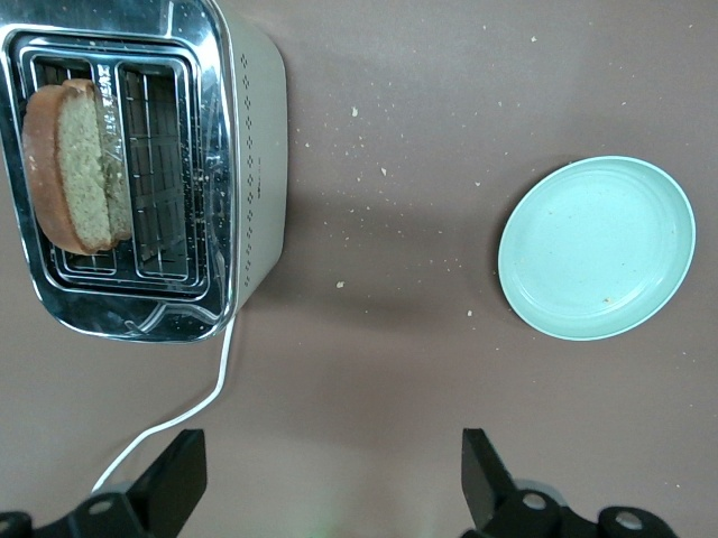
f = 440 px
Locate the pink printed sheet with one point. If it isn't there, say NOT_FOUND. NOT_FOUND
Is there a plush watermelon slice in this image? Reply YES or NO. NO
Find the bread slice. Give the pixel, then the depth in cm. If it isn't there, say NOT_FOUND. (75, 167), 25.0 cm
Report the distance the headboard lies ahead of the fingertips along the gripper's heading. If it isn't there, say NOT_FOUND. NOT_FOUND
